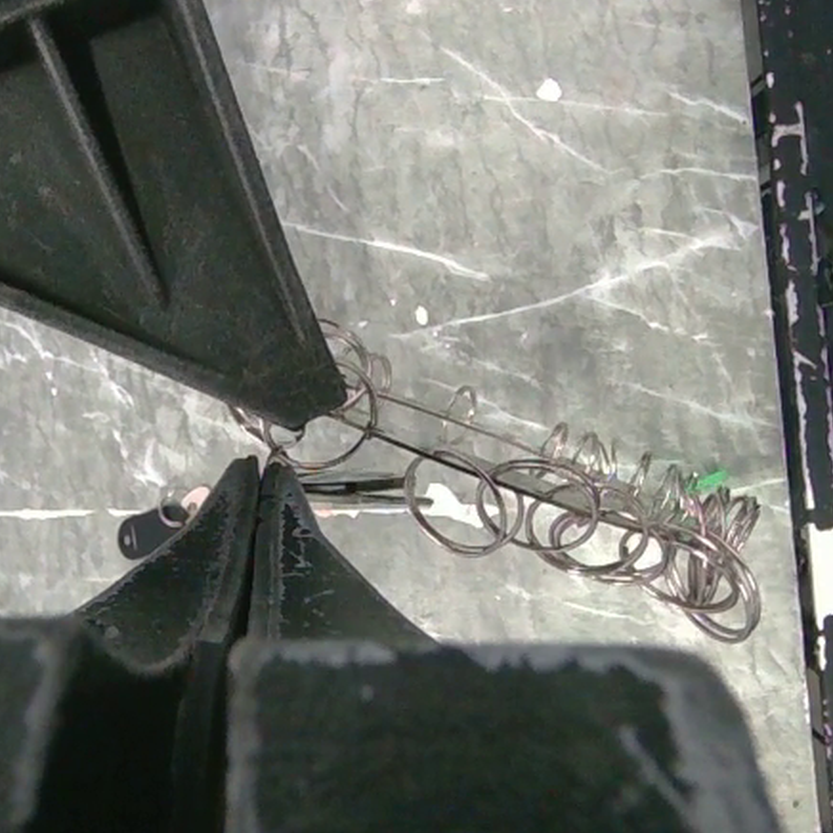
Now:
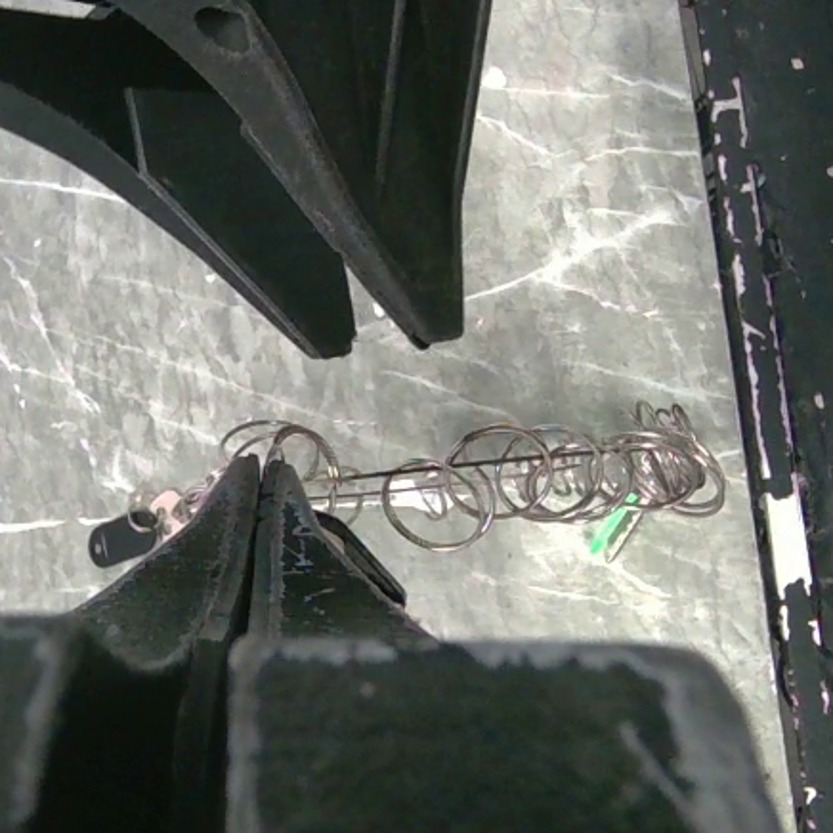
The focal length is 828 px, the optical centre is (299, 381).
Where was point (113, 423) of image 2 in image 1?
[147, 416]
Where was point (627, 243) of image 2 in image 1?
[679, 265]
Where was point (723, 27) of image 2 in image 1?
[788, 50]
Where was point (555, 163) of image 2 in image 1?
[608, 179]
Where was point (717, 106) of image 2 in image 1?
[778, 130]
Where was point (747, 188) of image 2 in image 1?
[805, 215]
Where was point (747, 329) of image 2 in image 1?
[798, 358]
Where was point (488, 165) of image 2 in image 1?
[538, 178]
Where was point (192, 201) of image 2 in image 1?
moved
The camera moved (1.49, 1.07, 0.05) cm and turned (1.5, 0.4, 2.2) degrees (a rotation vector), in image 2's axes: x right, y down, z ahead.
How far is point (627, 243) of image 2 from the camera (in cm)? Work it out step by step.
Same point in image 1: (679, 265)
Lens distortion: small
Corrected for the turn = (679, 265) rotated by (-1.5, -0.4, -2.2) degrees = (666, 273)
Parallax in x = 666 − 627 = 39 px
Pixels from centre = 666 − 299 = 367 px
Depth = (focal length × move right − pixels from centre × move ahead) ÷ parallax = (828 × 1.49 − 367 × 0.05) ÷ 39 = (1233.72 − 18.35) ÷ 39 = 1215.37 ÷ 39 = 31.2 cm
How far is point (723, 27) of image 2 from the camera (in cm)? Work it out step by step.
Same point in image 1: (788, 50)
Lens distortion: small
Corrected for the turn = (788, 50) rotated by (-1.5, -0.4, -2.2) degrees = (763, 58)
Parallax in x = 763 − 723 = 40 px
Pixels from centre = 763 − 299 = 464 px
Depth = (focal length × move right − pixels from centre × move ahead) ÷ parallax = (828 × 1.49 − 464 × 0.05) ÷ 40 = (1233.72 − 23.2) ÷ 40 = 1210.52 ÷ 40 = 30.3 cm
